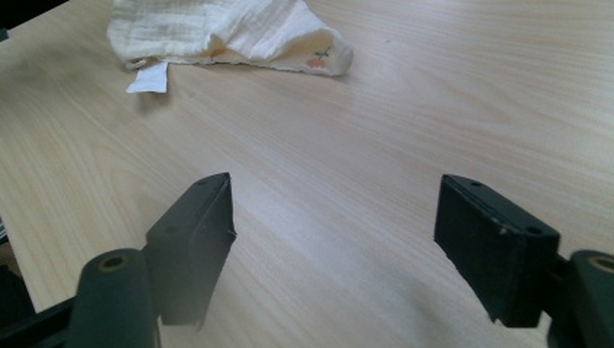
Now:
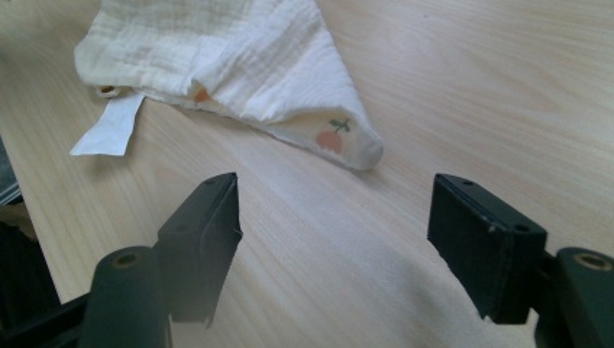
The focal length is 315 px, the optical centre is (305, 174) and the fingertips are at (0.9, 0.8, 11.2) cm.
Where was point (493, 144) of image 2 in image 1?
[452, 155]
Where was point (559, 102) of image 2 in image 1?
[509, 113]
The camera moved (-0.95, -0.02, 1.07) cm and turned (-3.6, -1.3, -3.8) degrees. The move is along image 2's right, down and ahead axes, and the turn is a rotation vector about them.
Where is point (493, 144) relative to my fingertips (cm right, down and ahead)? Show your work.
In image 1: (452, 155)
Lens distortion: small
With the camera's turn undone = (452, 155) rotated by (3.6, 1.3, 3.8) degrees = (463, 145)
Disparity in x = 463 − 493 = -30 px
Pixels from centre = 463 − 305 = 158 px
Depth = (focal length × move right − pixels from centre × move ahead) ÷ disparity = (315 × (-0.95) − 158 × 1.07) ÷ (-30) = (-299.25 − 169.06) ÷ (-30) = -468.31 ÷ (-30) = 15.6 cm
Right of the camera = (x − centre x) × depth ÷ focal length = (493 − 305) × 15.6 ÷ 315 = 9.3 cm
Down from the camera = (y − centre y) × depth ÷ focal length = (144 − 174) × 15.6 ÷ 315 = -1.5 cm
From the fingertips = (right, down, depth) − fingertips = (9.3, -1.5, 15.6) − (0.9, 0.8, 11.2) = (8.4, -2.3, 4.4) cm
Between the fingers? no
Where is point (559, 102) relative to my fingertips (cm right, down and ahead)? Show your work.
In image 1: (509, 113)
Lens distortion: small
With the camera's turn undone = (509, 113) rotated by (3.6, 1.3, 3.8) degrees = (526, 105)
Disparity in x = 526 − 559 = -33 px
Pixels from centre = 526 − 305 = 221 px
Depth = (focal length × move right − pixels from centre × move ahead) ÷ disparity = (315 × (-0.95) − 221 × 1.07) ÷ (-33) = (-299.25 − 236.47) ÷ (-33) = -535.72 ÷ (-33) = 16.2 cm
Right of the camera ≈ 13.2 cm
Down from the camera ≈ -3.8 cm
From the fingertips = (right, down, depth) − fingertips = (13.2, -3.8, 16.2) − (0.9, 0.8, 11.2) = (12.3, -4.6, 5.0) cm
Between the fingers? no
